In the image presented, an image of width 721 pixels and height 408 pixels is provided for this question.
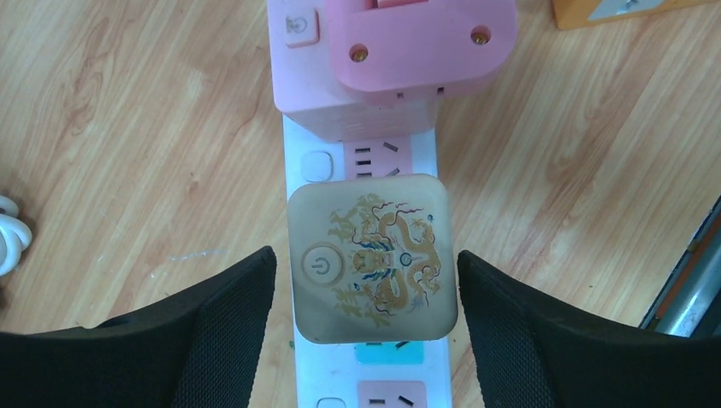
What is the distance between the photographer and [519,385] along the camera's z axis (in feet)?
0.284

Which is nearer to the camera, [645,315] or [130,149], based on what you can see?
[645,315]

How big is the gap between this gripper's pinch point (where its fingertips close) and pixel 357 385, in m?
0.078

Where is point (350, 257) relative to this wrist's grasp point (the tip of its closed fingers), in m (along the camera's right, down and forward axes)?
(-0.005, -0.002, -0.026)

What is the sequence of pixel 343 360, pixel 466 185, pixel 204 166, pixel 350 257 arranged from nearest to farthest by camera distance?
pixel 350 257 → pixel 343 360 → pixel 466 185 → pixel 204 166

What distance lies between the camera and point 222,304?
95mm

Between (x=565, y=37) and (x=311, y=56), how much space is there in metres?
0.152

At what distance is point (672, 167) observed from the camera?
7.45 inches

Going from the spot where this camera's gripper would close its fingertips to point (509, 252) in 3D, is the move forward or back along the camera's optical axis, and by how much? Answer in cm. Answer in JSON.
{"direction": "forward", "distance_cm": 5.2}

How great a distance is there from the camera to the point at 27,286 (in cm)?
25.1

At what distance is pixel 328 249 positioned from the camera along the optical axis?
124mm

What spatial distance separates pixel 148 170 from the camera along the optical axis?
239 millimetres

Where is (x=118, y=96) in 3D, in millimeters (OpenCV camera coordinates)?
(-167, -75, 244)

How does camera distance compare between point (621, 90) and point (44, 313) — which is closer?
point (621, 90)

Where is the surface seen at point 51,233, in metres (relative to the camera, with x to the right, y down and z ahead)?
(-0.217, 0.018, 0.249)

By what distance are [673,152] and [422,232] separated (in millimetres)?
162

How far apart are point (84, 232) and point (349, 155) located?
0.644ft

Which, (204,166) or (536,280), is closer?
(536,280)

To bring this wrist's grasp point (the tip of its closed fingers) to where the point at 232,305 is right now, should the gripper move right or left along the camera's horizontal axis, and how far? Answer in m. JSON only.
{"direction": "left", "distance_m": 0.037}

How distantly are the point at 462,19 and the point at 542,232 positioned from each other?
0.440ft

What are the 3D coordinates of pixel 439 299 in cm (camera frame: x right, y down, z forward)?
(2.3, 3.0, 11.9)

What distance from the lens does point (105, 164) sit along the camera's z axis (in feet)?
0.801

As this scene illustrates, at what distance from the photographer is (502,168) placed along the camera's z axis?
203mm

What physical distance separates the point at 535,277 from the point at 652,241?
0.203 feet

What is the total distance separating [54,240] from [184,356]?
0.812ft

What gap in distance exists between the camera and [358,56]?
0.112m

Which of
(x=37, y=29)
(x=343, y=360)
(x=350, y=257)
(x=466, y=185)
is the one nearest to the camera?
(x=350, y=257)
